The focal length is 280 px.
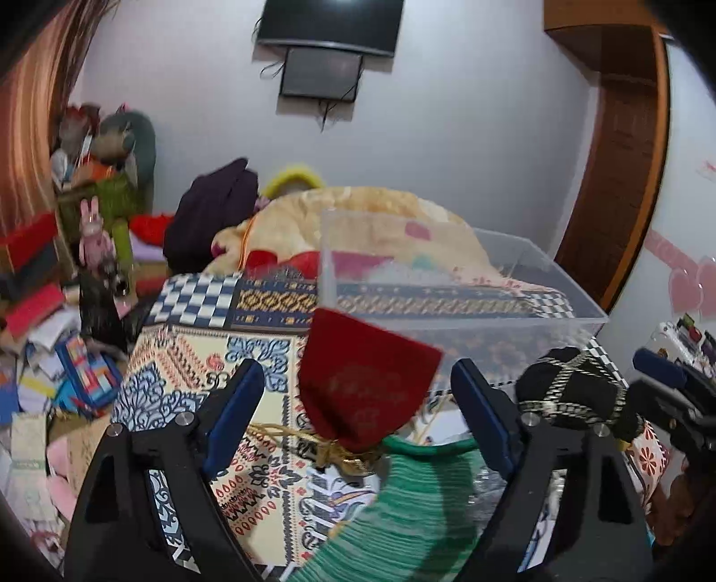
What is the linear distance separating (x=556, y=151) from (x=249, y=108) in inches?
82.68

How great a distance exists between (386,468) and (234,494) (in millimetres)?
86

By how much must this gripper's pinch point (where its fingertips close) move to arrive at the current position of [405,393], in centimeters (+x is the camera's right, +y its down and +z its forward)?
(2.4, 1.9, 0.2)

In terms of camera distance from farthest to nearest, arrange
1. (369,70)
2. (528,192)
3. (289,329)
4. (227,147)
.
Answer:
(528,192) > (227,147) > (369,70) > (289,329)

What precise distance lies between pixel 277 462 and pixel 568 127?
2.477 meters

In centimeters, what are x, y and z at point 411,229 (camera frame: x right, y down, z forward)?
(5.4, -6.1, 27.5)

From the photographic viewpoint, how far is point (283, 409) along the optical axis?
16.2 cm

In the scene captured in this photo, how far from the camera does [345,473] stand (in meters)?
0.132

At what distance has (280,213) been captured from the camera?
2.425ft

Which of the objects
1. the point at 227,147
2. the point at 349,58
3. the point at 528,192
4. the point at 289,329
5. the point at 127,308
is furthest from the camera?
the point at 528,192

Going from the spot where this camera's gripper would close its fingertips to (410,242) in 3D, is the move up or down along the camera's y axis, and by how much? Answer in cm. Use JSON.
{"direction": "up", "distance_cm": 8.4}

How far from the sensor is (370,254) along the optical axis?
28.6 cm

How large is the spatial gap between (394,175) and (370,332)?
5.083 feet

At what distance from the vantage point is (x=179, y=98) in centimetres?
100.0

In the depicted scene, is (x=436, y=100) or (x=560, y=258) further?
(x=560, y=258)

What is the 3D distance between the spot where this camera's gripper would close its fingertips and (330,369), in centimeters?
1.8

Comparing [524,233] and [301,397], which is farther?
[524,233]

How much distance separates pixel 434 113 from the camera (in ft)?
4.287

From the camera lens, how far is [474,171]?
5.050ft

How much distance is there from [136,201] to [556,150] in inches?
111.46

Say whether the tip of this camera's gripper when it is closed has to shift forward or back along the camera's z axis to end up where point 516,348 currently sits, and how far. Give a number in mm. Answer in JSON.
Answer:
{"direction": "forward", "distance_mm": 38}

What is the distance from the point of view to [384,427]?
123 millimetres

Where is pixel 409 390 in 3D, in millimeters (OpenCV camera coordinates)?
(26, 52, 133)

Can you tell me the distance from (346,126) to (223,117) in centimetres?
68.3

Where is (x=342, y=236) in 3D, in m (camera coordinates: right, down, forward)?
(-0.016, -0.053, 0.269)

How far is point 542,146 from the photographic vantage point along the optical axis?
1.461 metres

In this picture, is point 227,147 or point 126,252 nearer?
point 126,252
